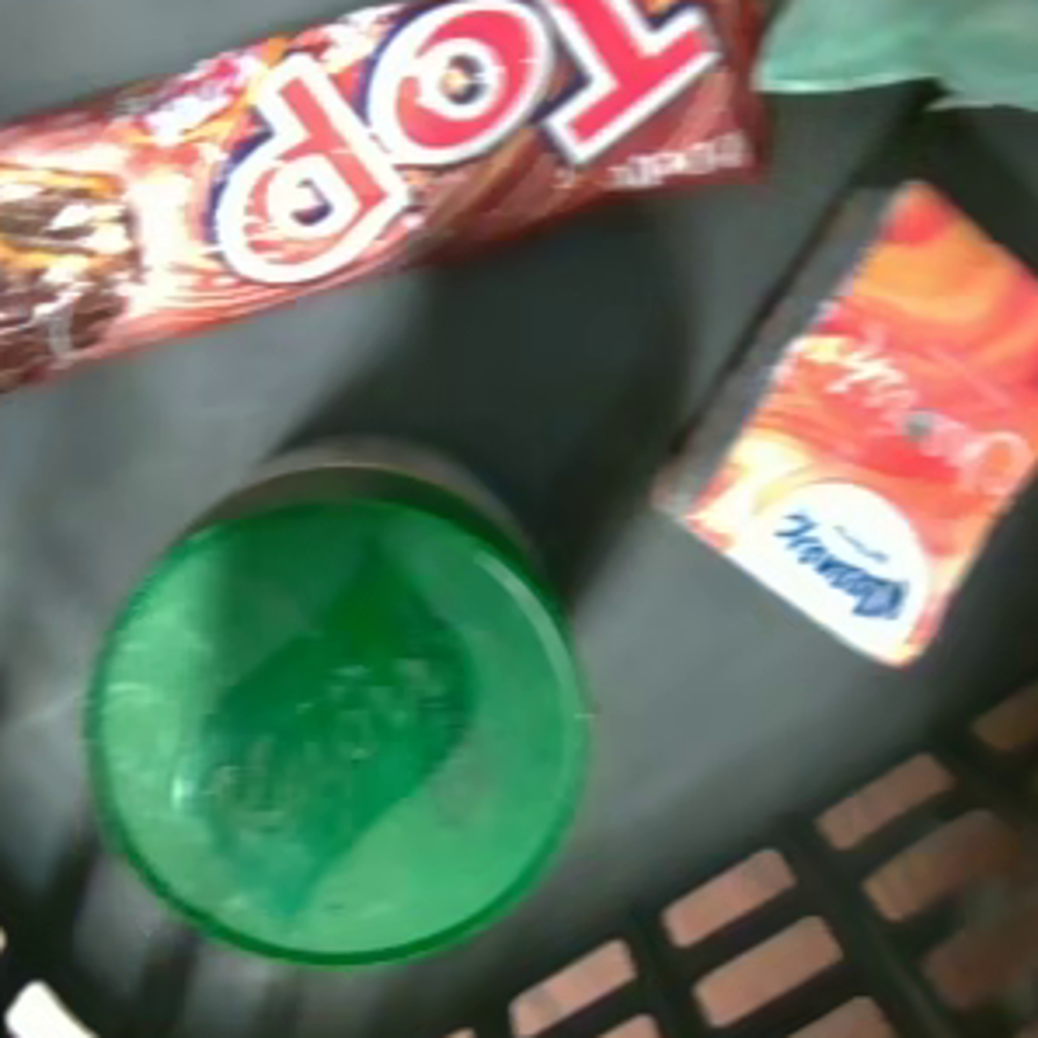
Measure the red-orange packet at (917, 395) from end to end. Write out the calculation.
True size ≈ 7.1 cm
Opposite edges: (773, 591), (1020, 258)
Apparent size = √((1020 − 773)² + (591 − 258)²) = 415 px
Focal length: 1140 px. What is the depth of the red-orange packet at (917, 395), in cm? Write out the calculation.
Distance from the camera = focal length × true size / apparent size = 1140 × 7.1 / 415 = 19.5 cm
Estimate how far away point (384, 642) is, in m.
0.145
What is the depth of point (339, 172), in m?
0.194
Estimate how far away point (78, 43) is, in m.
0.200
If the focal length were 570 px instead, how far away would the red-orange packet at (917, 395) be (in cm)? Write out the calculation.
Distance from the camera = focal length × true size / apparent size = 570 × 7.1 / 415 = 9.8 cm
